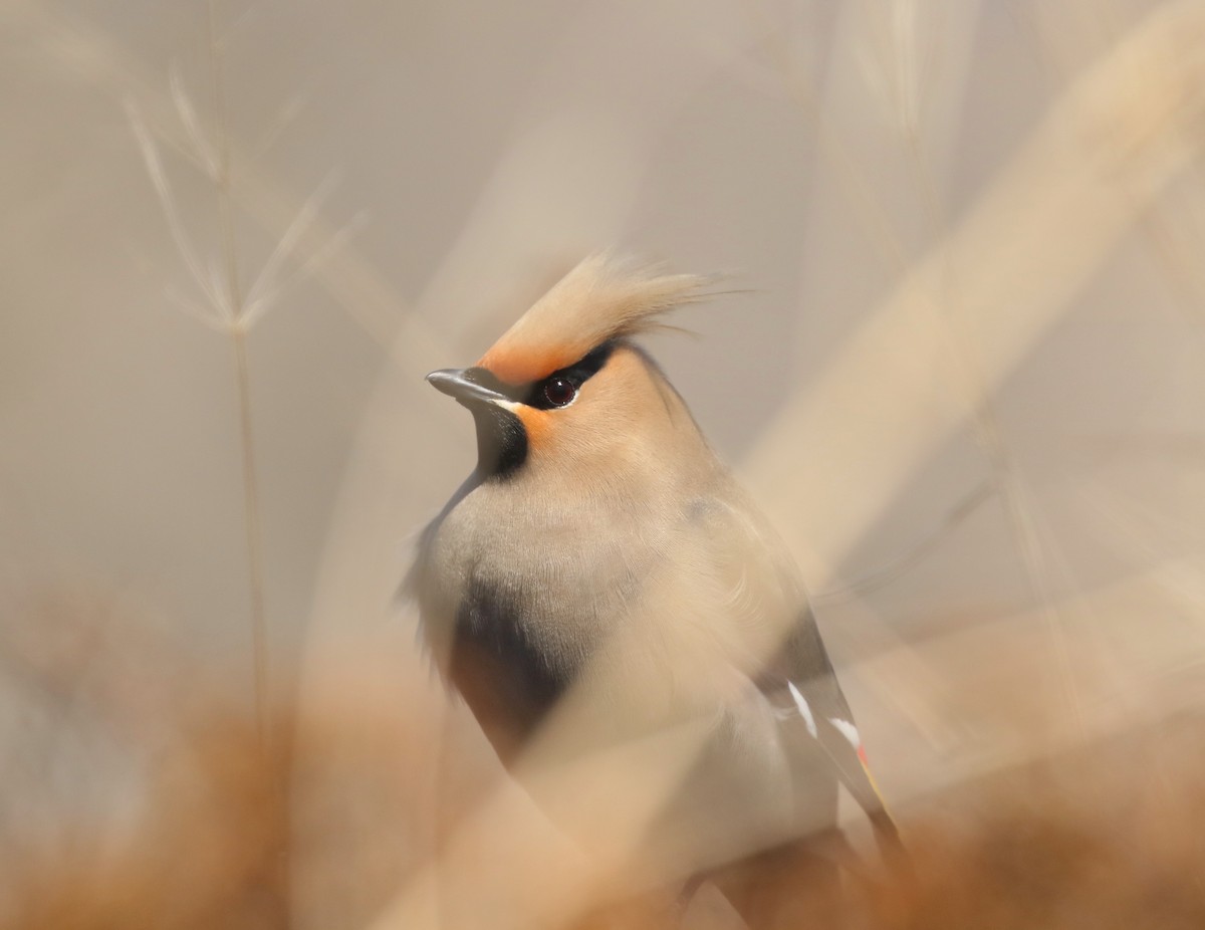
- Could you tell me whether the bohemian waxwing would fit into a gap 5 centimetres wide?
- No
